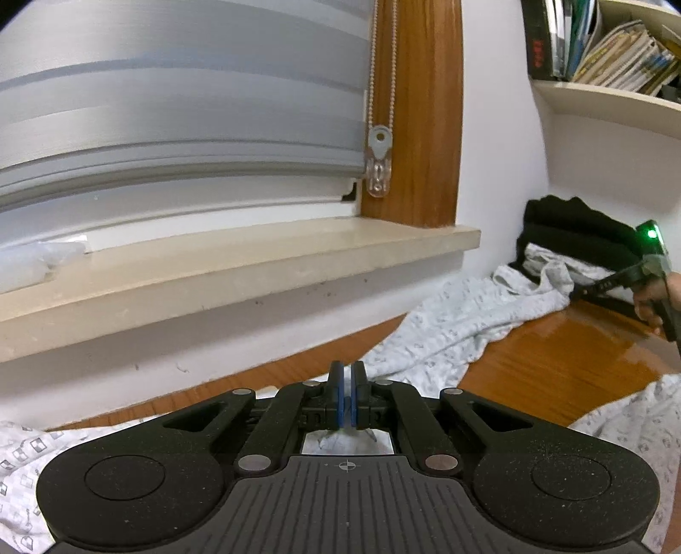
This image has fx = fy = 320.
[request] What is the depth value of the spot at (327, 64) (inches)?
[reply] approximately 12.0 in
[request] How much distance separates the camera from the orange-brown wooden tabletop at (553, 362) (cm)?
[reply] approximately 29.6 cm
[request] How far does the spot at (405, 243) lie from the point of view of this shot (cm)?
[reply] approximately 31.2 cm
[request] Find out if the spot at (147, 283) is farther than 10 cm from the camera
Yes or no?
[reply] yes
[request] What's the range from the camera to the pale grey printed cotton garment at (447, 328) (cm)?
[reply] approximately 35.3 cm
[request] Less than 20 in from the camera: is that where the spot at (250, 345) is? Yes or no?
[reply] yes
